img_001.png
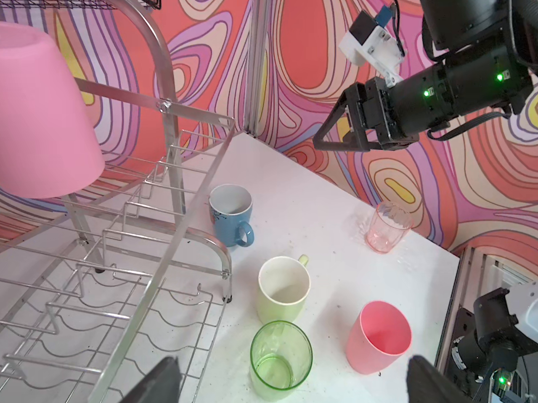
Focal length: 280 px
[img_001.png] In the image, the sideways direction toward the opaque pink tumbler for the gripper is left.
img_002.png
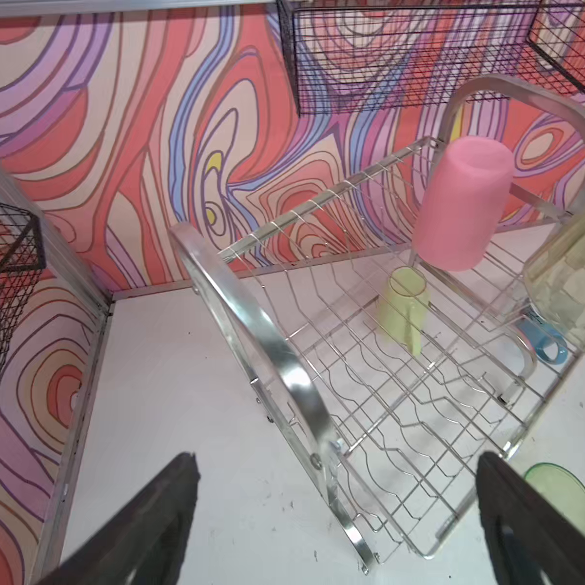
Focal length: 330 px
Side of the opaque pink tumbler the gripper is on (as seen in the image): left
